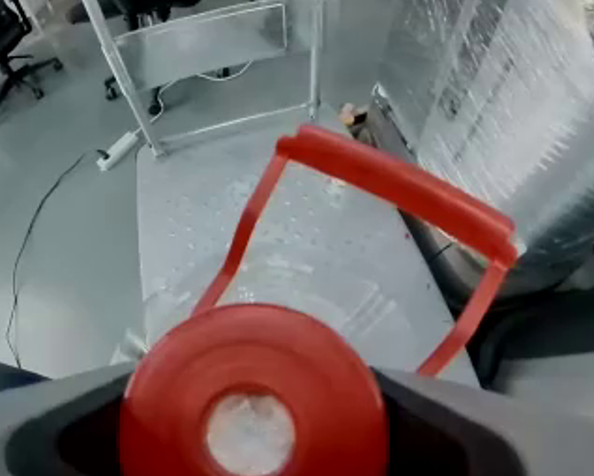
Say the depth of pixel (428,163). I need it in meters. Answer in a sentence. Pixel (428,163) has a depth from the camera of 0.587 meters.
Give me the depth of the cart at pixel (197,220). I need it in meters. Answer in a sentence. As far as I can tell, the cart at pixel (197,220) is 0.632 meters from the camera.
What distance is pixel (10,340) from the camera at in meters? Answer in a sentence. Seen from the camera, pixel (10,340) lies at a depth of 0.616 meters.
Find the distance between pixel (92,175) and the cart at pixel (197,220). I need it in meters. Answer in a sentence. The straight-line distance between pixel (92,175) and the cart at pixel (197,220) is 0.632 meters.
what is distance of pixel (111,347) to the camera
I need it in meters. Answer in a sentence. Relative to the camera, pixel (111,347) sits at a depth of 0.659 meters.
farther from camera: pixel (92,175) or pixel (156,242)? Answer in a sentence. Of pixel (92,175) and pixel (156,242), the one sitting further away is pixel (92,175).
Please tell me the depth of pixel (156,115) as seen from the camera. I need it in meters. Answer in a sentence. The photo places pixel (156,115) at a depth of 1.039 meters.
Let me know the depth of pixel (25,246). I need it in meters. Answer in a sentence. In camera coordinates, pixel (25,246) has a depth of 0.753 meters.
